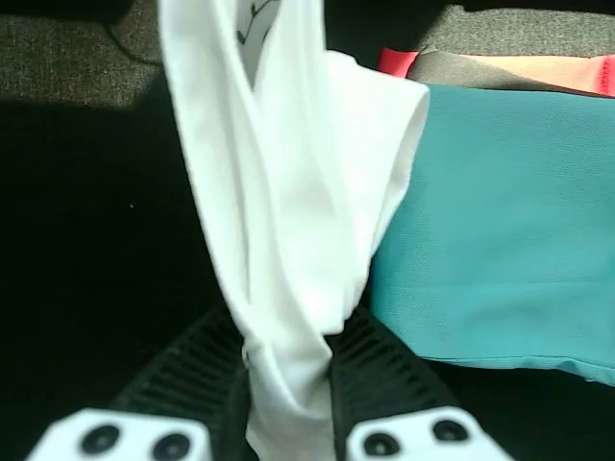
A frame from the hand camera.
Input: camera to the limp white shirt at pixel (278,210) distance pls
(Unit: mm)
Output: 115 mm
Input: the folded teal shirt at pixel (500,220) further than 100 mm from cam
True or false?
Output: true
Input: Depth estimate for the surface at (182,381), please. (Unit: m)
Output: 0.09 m
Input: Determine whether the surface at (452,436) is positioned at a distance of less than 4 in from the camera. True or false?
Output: true
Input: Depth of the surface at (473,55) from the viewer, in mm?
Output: 279 mm
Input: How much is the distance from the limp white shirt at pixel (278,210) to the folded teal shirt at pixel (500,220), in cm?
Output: 15 cm
